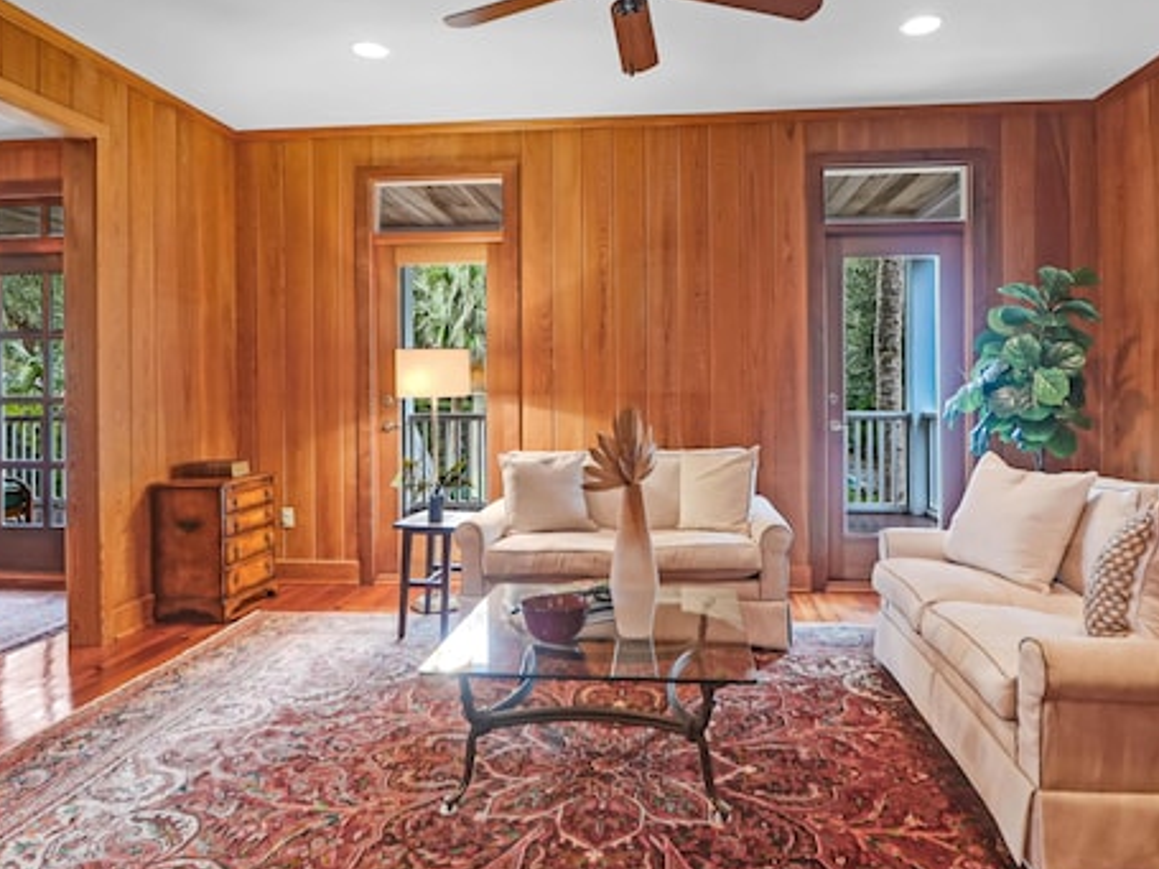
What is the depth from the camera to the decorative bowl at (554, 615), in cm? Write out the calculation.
Opposite edges: (520, 610), (588, 610)
Actual span across the line of sight ≈ 20.7 cm
Span in the image = 588 - 520 = 68 px
Focal length ≈ 780 px
Depth = focal length × actual span / span in the image = 780 × 20.7 / 68 = 237.4 cm
